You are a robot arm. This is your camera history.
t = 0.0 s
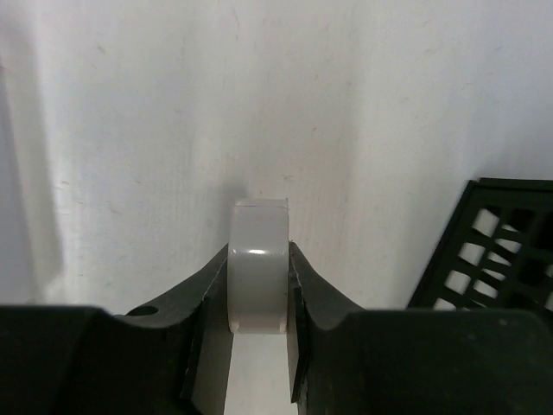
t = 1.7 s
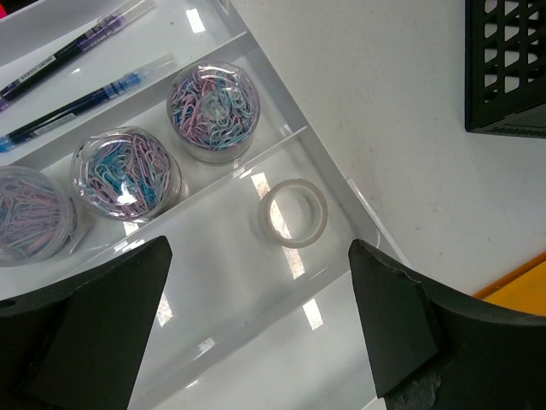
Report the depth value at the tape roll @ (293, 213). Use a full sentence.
The tape roll @ (293, 213) sits 26.5 cm from the camera.
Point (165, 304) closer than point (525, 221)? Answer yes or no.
Yes
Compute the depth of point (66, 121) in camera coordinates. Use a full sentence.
The depth at point (66, 121) is 24.6 cm.
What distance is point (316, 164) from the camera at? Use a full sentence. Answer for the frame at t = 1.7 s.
Seen from the camera, point (316, 164) lies at a depth of 27.0 cm.
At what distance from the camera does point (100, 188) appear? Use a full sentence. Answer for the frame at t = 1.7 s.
The distance between the lens and point (100, 188) is 20.2 cm.
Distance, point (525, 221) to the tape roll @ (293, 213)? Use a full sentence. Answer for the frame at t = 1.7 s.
The segment joining point (525, 221) and the tape roll @ (293, 213) has a length of 21.5 cm.
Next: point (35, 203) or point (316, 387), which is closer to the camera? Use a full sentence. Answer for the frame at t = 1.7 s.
For point (35, 203) versus point (316, 387), closer to the camera is point (35, 203).
